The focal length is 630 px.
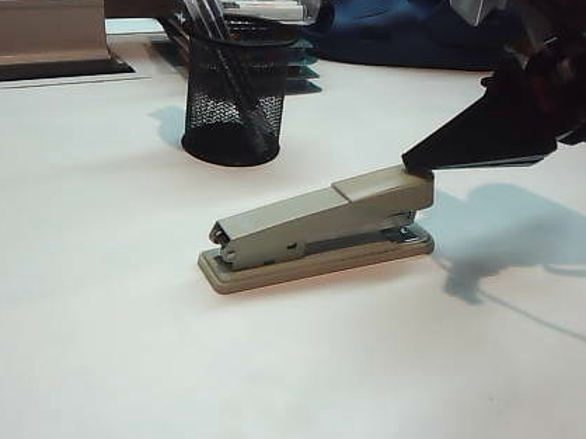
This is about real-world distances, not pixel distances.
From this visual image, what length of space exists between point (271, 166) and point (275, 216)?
0.483 feet

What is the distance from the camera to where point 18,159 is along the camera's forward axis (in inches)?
18.67

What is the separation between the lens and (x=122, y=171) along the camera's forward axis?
47.6cm

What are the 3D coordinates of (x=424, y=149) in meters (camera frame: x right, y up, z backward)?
(0.081, 0.044, -0.401)

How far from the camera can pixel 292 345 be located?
335mm

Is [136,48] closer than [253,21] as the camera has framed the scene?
No

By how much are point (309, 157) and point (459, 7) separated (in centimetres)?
17.0

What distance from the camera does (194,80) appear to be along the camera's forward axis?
50.0 centimetres

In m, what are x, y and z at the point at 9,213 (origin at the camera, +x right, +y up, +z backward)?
(-0.186, 0.004, -0.407)

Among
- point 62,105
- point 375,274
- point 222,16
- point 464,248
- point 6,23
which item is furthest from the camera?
point 6,23

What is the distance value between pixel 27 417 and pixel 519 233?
35.0 centimetres

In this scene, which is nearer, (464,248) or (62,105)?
(464,248)

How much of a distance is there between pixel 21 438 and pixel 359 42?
0.628 m

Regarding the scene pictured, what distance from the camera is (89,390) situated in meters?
0.291

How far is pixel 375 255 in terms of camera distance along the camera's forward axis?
1.346 ft

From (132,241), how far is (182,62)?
1.223 feet

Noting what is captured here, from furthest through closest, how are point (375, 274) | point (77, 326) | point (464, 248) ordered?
point (464, 248), point (375, 274), point (77, 326)

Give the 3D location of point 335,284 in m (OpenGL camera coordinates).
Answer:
(0.026, -0.039, -0.388)

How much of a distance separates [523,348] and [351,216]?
0.120m

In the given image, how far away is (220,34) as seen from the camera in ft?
1.658

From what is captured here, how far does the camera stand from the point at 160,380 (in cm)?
30.2

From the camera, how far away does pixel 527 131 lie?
381mm

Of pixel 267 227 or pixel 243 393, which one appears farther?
pixel 267 227
